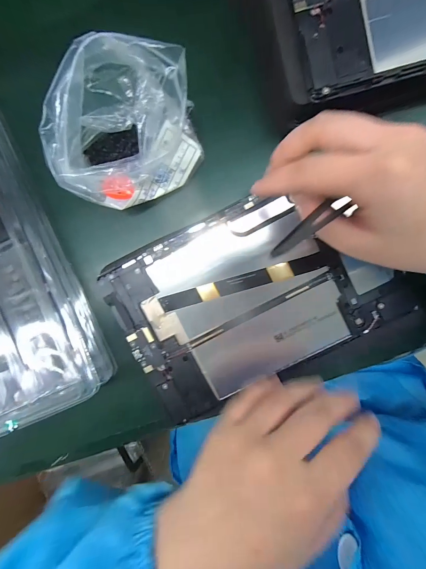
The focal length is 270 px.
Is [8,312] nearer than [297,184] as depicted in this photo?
No

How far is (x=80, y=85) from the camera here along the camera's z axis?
191mm

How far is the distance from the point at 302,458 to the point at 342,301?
0.13 meters

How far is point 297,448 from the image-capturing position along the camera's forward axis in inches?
5.91

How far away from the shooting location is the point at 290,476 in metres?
0.14

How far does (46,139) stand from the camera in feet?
0.66

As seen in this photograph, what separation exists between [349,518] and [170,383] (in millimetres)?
155

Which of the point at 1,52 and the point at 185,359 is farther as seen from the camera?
the point at 1,52

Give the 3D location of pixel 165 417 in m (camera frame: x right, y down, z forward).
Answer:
(-0.043, 0.119, 0.244)

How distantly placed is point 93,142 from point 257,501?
0.29 m

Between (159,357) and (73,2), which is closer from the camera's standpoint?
(159,357)

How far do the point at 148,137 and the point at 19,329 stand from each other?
7.54 inches

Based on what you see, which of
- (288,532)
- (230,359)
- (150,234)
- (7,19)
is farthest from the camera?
(7,19)

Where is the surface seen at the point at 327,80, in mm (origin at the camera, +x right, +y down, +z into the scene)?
(78, -140, 186)

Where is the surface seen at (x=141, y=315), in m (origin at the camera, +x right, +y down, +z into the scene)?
(-0.063, 0.027, 0.237)

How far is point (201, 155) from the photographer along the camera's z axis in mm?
235

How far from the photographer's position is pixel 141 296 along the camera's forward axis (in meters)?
0.23

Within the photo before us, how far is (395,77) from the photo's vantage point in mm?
190

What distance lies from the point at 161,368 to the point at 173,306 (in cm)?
5.5

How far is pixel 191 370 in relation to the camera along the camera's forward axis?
0.787 feet

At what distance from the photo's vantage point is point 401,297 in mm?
231

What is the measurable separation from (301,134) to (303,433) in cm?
17.0

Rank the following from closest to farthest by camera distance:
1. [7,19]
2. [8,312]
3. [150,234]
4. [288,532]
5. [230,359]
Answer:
[288,532]
[8,312]
[150,234]
[230,359]
[7,19]
